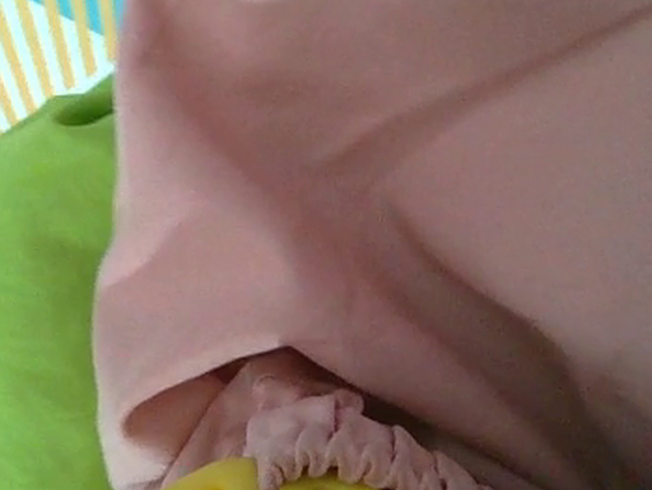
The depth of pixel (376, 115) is 11.4 centimeters.
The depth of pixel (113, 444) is 11.0 centimeters.
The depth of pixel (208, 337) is 10.3 centimeters.
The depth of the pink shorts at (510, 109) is 11.1 centimeters.
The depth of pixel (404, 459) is 8.3 centimeters.
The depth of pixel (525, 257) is 11.3 centimeters.
